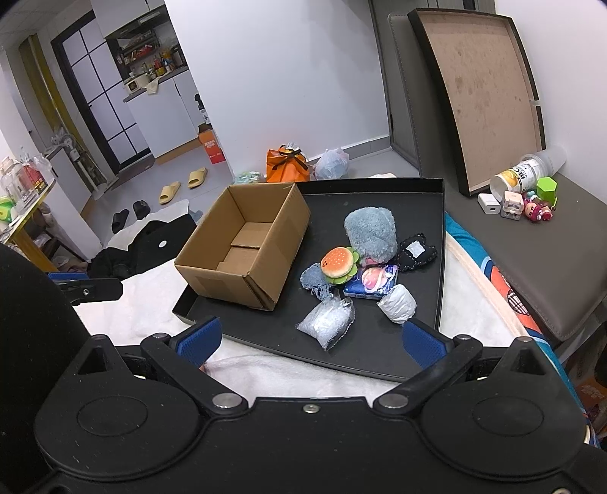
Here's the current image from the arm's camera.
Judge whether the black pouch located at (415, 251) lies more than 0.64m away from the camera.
No

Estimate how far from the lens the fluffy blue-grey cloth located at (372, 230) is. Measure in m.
0.390

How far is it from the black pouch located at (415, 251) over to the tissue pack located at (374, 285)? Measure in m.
0.085

